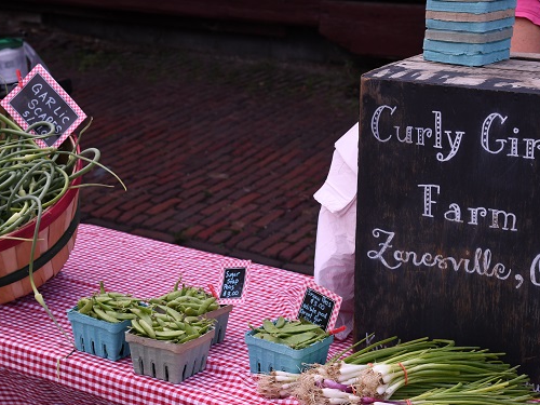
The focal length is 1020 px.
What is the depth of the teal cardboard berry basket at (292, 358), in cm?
230.3
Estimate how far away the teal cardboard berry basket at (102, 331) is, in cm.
246.7
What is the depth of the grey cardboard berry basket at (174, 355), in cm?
234.3
